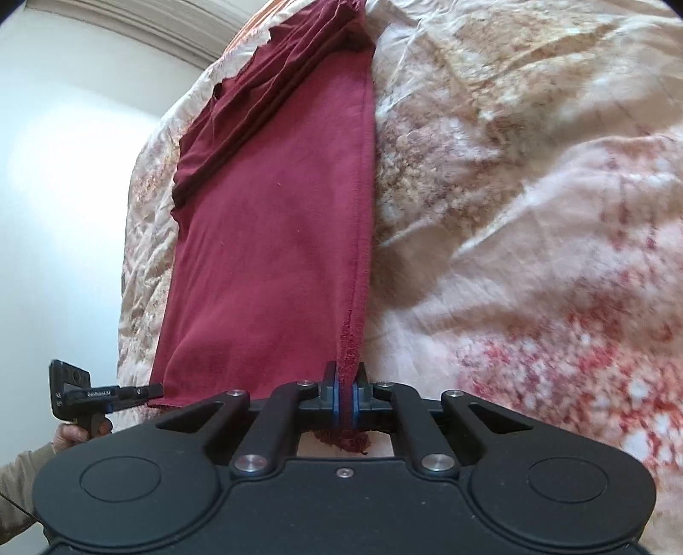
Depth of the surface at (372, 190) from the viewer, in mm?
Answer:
195 mm
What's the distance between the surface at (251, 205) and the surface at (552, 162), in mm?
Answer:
271 mm
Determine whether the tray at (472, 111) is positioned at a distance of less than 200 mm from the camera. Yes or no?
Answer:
not in view
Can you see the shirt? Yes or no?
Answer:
yes
